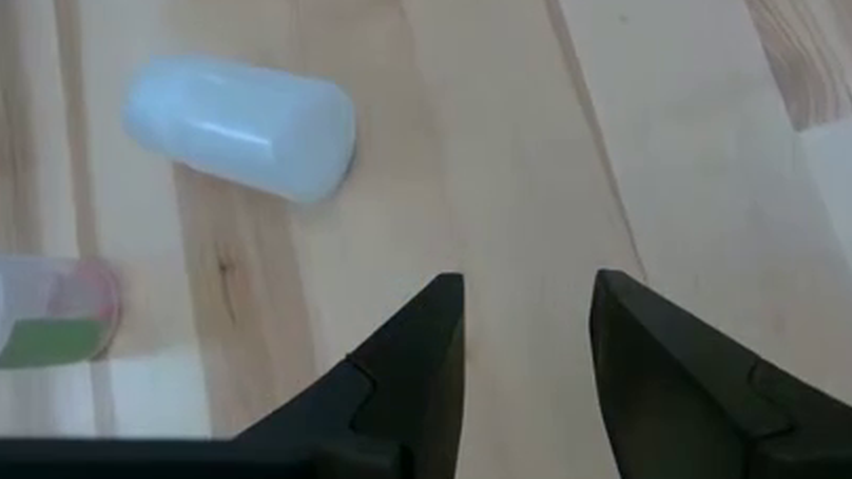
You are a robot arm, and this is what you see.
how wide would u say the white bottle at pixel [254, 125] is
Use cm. 3.1 centimeters
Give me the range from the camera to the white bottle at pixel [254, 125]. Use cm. 17.9 centimeters
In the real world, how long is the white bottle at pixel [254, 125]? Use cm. 6.6 centimeters
